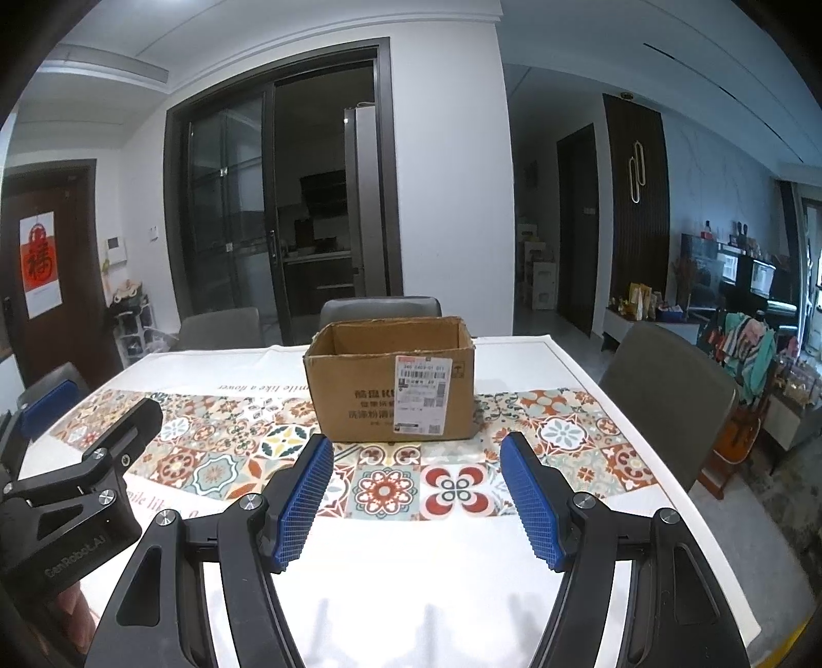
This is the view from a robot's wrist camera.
Would the cardboard box at pixel (380, 384) make it through a 50 cm-wide passage? Reply YES or NO. YES.
Kindly provide the distance between the patterned runner at pixel (215, 446) and the cardboard box at pixel (380, 384). Reply in plain English. The distance is about 32.4 cm.
Guess how far the cardboard box at pixel (380, 384) is from the lens. Reply in plain English. Looks like 42.1 cm.
